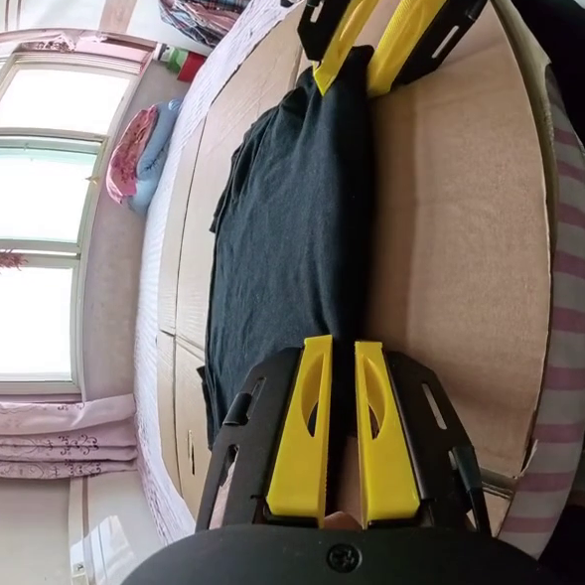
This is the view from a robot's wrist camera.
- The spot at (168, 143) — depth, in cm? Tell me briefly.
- 249 cm or so.
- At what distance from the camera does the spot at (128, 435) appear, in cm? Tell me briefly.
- It's about 271 cm away.
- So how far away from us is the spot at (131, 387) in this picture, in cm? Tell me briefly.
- It's roughly 300 cm from the lens.
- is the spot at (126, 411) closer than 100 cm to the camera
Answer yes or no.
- no
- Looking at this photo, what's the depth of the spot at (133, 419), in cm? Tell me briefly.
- Approximately 282 cm.
